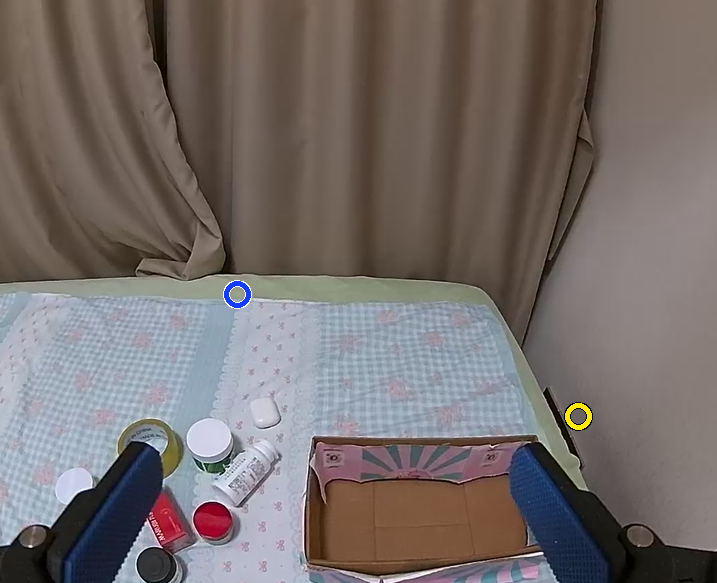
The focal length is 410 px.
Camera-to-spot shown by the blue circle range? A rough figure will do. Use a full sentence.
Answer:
The distance from the camera to the spot shown by the blue circle is 0.88 meters.
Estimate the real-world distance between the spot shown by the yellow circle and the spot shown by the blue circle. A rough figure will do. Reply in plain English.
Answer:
Straight-line distance, the spot shown by the yellow circle to the spot shown by the blue circle: 0.82 meters.
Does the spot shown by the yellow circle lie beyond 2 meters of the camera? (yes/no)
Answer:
No
